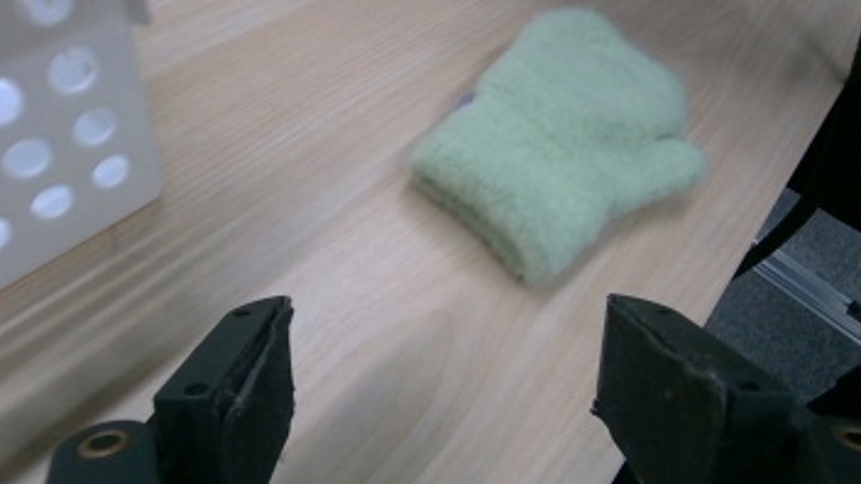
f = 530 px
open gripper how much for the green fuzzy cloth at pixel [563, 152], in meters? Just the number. 0.067
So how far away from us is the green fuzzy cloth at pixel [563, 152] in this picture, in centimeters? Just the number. 16.9
